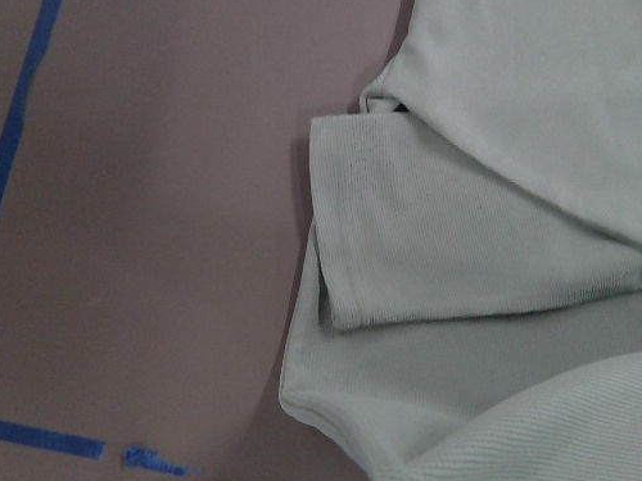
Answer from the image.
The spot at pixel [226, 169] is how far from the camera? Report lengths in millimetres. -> 348 millimetres.
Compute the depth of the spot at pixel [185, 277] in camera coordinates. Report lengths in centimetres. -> 34.4 centimetres.
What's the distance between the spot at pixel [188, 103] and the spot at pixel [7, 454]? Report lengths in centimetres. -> 21.5 centimetres.
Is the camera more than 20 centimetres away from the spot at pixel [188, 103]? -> Yes.
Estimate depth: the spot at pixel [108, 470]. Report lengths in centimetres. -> 33.6 centimetres.
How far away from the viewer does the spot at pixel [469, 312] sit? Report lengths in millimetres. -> 359 millimetres.
